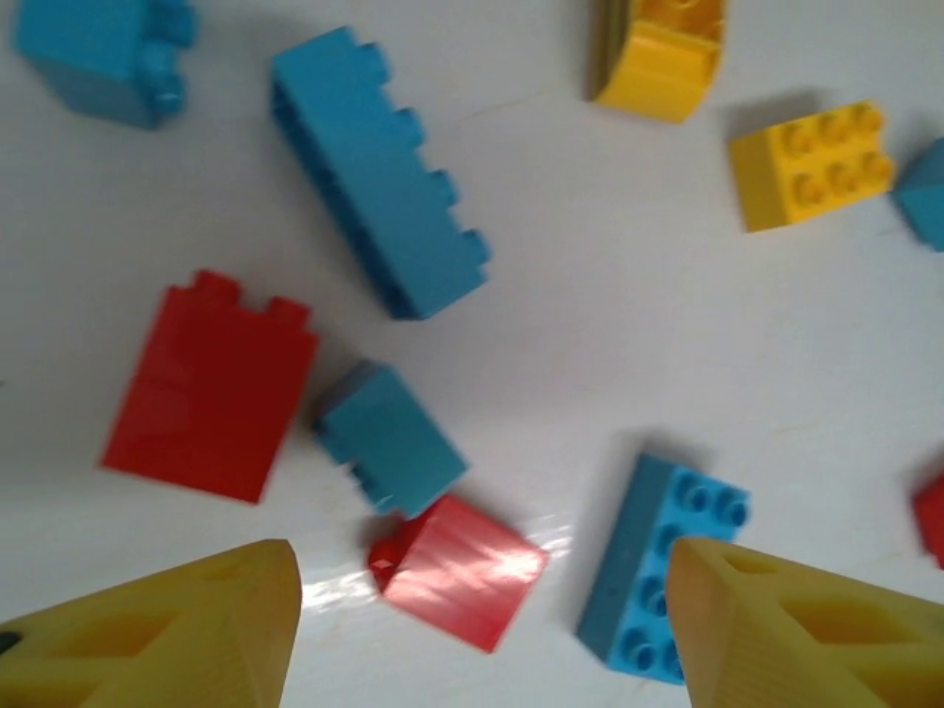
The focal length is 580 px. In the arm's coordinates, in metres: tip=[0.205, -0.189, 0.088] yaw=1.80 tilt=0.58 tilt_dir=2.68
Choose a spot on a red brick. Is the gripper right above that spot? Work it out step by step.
Red brick: at (457, 568)
Spot straight below the gripper: (412, 504)
Offset right in the picture ≈ 0.017 m
Offset up in the picture ≈ -0.024 m
Picture right, in the arm's axes = (cos(yaw), sin(yaw)) = (cos(1.80), sin(1.80)) = (-0.227, 0.974)
Picture up, in the arm's axes = (-sin(yaw), cos(yaw)) = (-0.974, -0.227)
Move = offset right * picture right + offset up * picture up = 0.017 * (-0.227, 0.974) + (-0.024) * (-0.974, -0.227) = (0.020, 0.022) m
New position = tip + move = (0.205, -0.189) + (0.020, 0.022) = (0.225, -0.167) m
Distance to move = sqrt(0.020^2 + 0.022^2) = 0.030 m
Lined up (within 0.02 m)? 0.030 >= 0.02, so no
